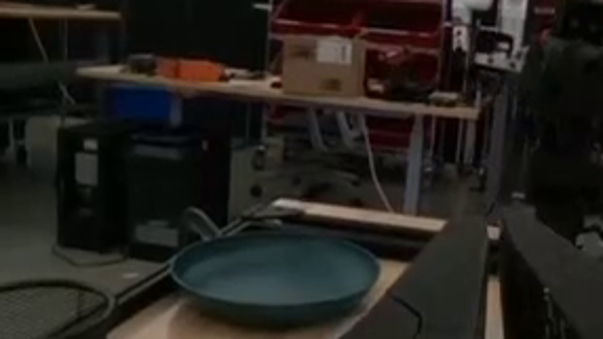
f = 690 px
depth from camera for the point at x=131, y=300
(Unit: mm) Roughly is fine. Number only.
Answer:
655
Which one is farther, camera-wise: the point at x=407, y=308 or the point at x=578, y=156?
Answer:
point at x=578, y=156
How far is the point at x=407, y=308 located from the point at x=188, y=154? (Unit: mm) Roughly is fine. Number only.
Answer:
3142
